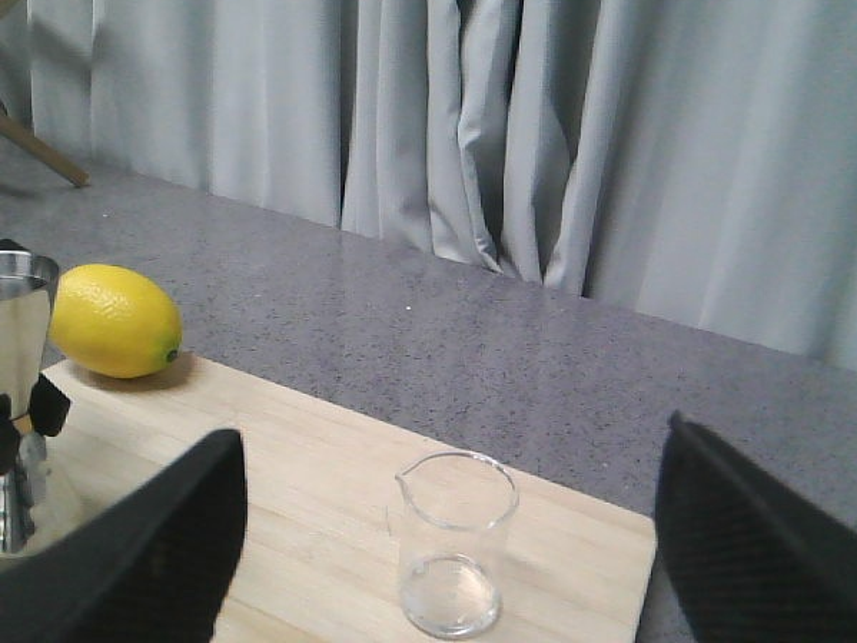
To bring the tool in line with the lemon, nudge it left.
The gap between the jaw tips and the jigger is about 0.257 metres.
The along-axis distance from the fingertips to the lemon works out to 0.275 metres.
